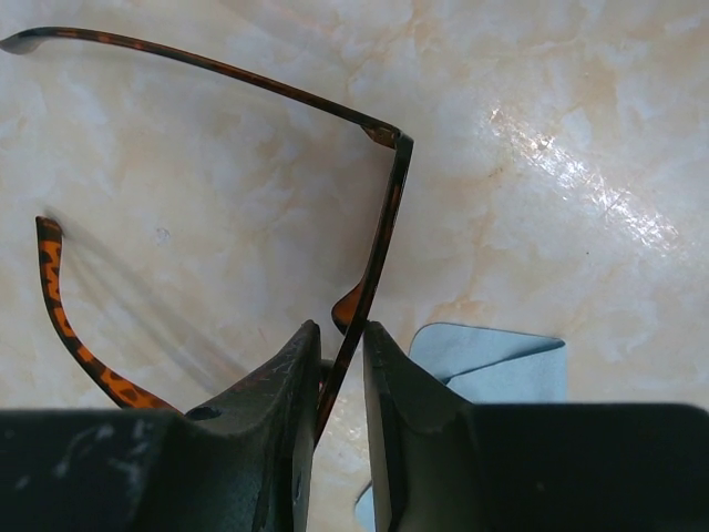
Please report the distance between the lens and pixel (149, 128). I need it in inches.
6.4 in
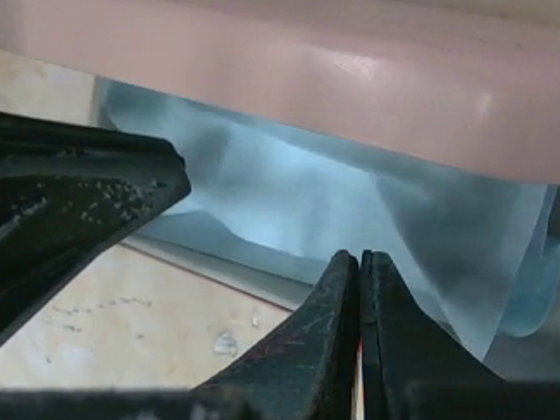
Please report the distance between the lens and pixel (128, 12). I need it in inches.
4.3 in
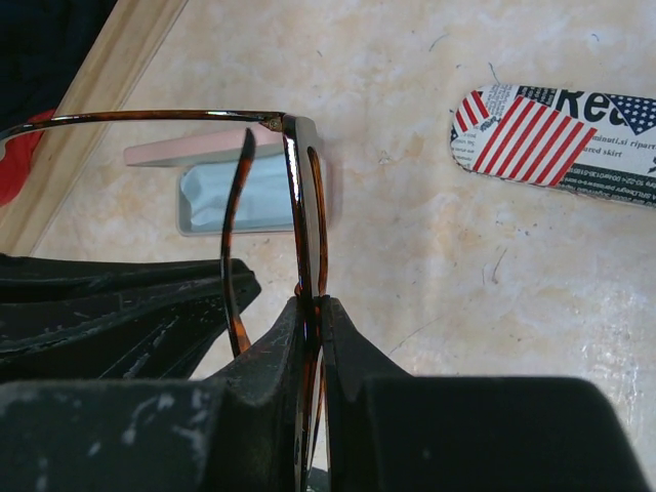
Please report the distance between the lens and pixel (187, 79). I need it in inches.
16.5 in
